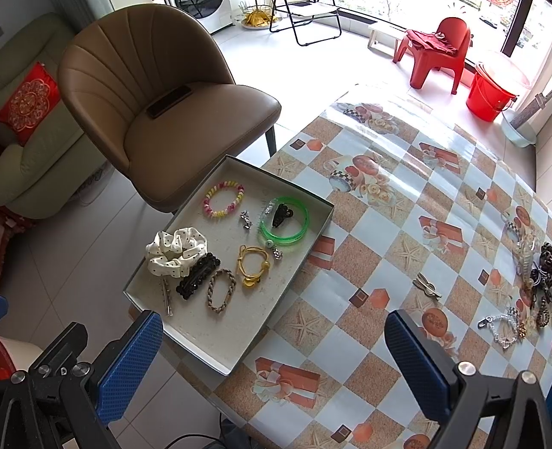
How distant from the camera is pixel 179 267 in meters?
0.352

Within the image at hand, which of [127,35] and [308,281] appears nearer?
[308,281]

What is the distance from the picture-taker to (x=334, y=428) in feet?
0.910

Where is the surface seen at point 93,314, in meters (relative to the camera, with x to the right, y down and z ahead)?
(-0.819, 0.393, 0.919)

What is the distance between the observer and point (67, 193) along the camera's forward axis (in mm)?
1040

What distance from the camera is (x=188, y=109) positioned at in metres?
0.742

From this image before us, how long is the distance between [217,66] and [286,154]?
1.706 ft

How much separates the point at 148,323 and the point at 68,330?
71 mm

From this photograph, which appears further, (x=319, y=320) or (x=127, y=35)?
(x=127, y=35)

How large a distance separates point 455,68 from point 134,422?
254.7 cm

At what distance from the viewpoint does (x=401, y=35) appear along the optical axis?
55.22 inches

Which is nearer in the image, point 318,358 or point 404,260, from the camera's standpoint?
point 318,358

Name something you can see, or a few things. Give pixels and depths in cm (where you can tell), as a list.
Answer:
- yellow hair tie (253,265)
- brown chair (177,117): 73.1 cm
- black hair clip (198,276): 37.6 cm
- white dotted scrunchie (175,258): 36.9 cm
- checked tablecloth (387,211): 41.8 cm
- small metal clip (428,286): 35.5 cm

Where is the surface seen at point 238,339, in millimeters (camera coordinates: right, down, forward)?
(-53, 160, 342)

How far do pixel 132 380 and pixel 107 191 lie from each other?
1.422 meters

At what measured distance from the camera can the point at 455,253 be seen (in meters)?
0.376

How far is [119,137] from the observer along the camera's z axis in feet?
2.262

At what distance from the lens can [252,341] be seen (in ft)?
1.066
